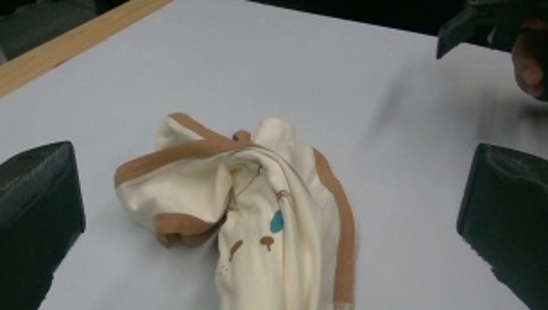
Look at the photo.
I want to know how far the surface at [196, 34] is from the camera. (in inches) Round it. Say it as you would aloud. twenty inches
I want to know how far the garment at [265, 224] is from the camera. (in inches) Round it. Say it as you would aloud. eight inches
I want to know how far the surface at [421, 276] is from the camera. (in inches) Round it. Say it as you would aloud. ten inches
